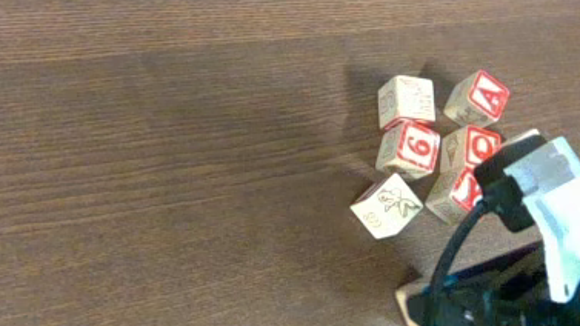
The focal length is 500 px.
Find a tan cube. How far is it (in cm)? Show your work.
Position in the image: (479, 97)
Endpoints: (465, 125), (490, 75)
Span in the image = sqrt((490 - 465)**2 + (125 - 75)**2) = 56 px
Physical span ~ 4.0 cm
Depth = focal length * physical span / span in the image = 500 * 4.0 / 56 = 35.7 cm
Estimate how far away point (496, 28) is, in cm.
43.3
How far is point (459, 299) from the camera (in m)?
0.275
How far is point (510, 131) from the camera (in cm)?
41.5
